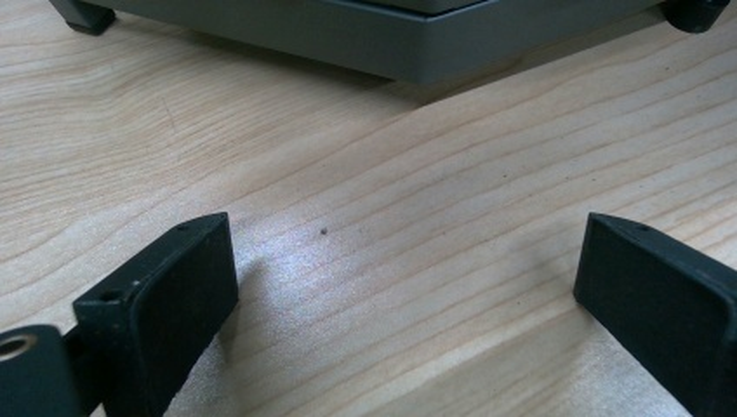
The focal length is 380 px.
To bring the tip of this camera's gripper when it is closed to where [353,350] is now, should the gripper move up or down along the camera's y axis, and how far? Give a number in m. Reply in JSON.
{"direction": "down", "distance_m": 0.034}

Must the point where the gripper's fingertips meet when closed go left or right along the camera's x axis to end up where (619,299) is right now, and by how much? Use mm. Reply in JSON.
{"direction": "right", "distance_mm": 47}

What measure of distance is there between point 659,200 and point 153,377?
0.17m

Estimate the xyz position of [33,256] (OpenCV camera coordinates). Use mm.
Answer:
(-100, 14, 112)

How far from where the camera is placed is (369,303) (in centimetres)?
11.8

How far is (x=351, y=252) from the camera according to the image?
12.3cm

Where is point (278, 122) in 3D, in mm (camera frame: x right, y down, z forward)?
(-35, -34, 148)

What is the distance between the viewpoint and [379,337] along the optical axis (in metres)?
0.11

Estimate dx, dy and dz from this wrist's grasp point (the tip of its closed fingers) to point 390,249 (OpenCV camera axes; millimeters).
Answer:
(-2, 6, 14)

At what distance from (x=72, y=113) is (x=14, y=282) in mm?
66

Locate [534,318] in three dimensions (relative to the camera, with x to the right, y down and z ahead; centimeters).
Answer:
(5.5, 3.6, 12.4)

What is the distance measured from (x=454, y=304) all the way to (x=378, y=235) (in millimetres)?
34

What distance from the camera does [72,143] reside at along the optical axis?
0.13 metres

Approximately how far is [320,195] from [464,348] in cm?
6.9

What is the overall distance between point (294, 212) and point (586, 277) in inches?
3.52

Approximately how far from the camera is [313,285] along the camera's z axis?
0.12 m

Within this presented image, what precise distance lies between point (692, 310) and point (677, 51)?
15.7cm

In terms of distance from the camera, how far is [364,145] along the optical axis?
0.476 ft

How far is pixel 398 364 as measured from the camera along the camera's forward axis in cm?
11.0

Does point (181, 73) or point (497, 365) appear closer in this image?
point (497, 365)

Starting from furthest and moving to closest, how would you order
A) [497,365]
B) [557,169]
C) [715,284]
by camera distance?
[557,169] → [497,365] → [715,284]

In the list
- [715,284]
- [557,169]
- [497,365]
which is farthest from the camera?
[557,169]

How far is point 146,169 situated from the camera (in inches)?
5.23

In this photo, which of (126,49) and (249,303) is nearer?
(249,303)

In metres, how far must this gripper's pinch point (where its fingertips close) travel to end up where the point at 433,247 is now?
0.02

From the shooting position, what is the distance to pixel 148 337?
62 millimetres
